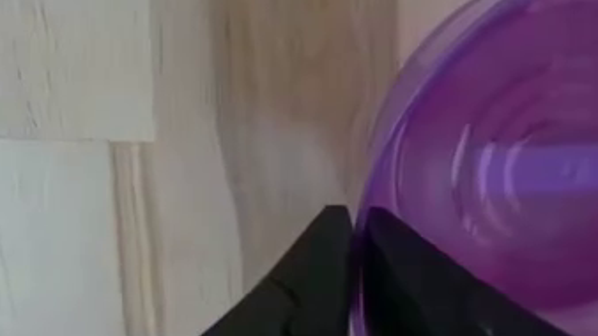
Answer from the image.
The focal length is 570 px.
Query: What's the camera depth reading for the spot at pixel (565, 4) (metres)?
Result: 0.126 meters
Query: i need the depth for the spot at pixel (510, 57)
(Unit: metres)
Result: 0.131 meters
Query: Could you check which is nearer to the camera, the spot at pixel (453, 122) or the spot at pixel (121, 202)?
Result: the spot at pixel (453, 122)
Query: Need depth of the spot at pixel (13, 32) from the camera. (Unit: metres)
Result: 0.145 meters
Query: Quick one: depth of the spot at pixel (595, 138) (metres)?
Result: 0.137 meters
